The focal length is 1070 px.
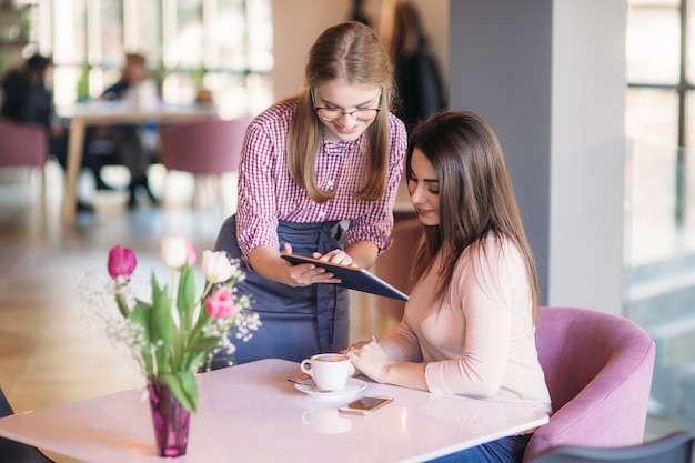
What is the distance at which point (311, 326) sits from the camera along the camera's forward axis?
3086 mm

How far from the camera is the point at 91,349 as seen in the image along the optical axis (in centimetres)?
564

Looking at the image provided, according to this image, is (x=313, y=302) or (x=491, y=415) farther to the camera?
(x=313, y=302)

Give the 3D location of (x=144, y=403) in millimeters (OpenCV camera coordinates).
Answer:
(-441, 374, 2328)

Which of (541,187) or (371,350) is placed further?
(541,187)

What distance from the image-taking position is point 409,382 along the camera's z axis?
241 cm

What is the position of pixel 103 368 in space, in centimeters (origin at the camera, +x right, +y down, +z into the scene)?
(-121, 68, 529)

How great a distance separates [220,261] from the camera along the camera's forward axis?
1.93 m

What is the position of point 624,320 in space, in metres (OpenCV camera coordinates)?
(0.70, 0.22, 2.70)

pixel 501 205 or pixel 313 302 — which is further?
pixel 313 302

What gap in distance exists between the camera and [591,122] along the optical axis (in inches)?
154

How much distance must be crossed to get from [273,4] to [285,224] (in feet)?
18.8

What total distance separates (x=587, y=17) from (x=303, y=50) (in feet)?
14.8

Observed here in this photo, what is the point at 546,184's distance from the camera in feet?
12.6

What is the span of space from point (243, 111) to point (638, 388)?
12.2 meters

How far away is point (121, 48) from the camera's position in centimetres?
1451

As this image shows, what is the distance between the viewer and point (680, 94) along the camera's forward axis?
17.0 feet

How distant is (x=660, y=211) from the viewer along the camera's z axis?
432 centimetres

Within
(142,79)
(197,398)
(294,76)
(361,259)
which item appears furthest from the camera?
(142,79)

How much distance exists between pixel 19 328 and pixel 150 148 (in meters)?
5.06

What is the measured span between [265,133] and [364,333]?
2943 mm

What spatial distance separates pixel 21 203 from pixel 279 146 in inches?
356

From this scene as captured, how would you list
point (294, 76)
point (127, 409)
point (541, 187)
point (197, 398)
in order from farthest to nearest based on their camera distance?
point (294, 76) → point (541, 187) → point (127, 409) → point (197, 398)
